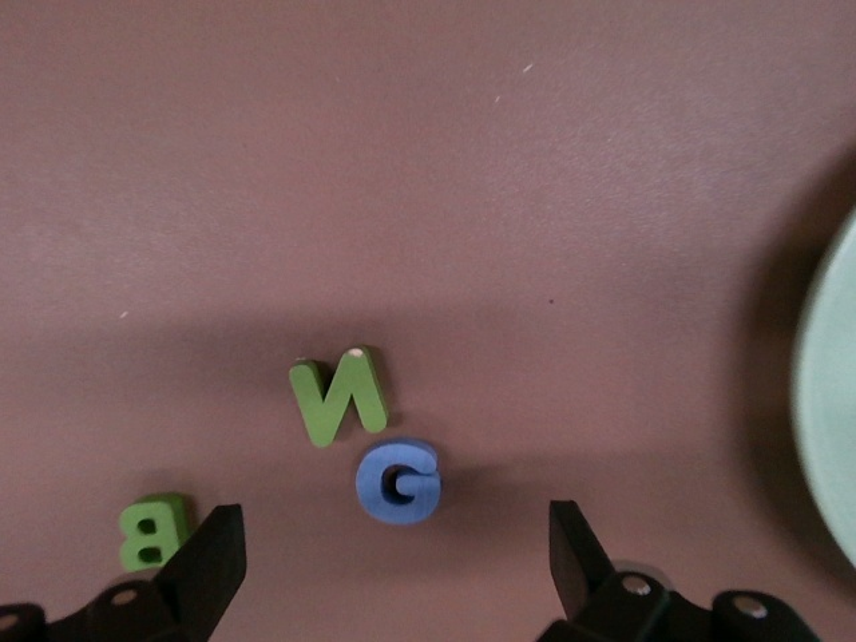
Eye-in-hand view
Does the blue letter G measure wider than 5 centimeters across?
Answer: nope
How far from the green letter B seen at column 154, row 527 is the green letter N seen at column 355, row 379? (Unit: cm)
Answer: 10 centimeters
